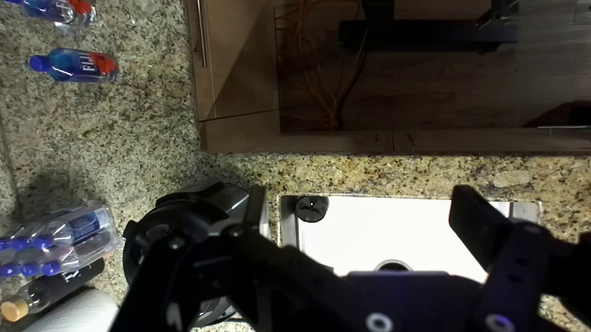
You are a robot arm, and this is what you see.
As far as I can tell, the point at (404, 146) is 3 ft from the camera.
As far as I can tell, the point at (518, 38) is 4 ft from the camera.
As far as I can tell, the point at (283, 50) is 5 ft from the camera.
As far as I can tell, the point at (541, 43) is 4 ft from the camera.
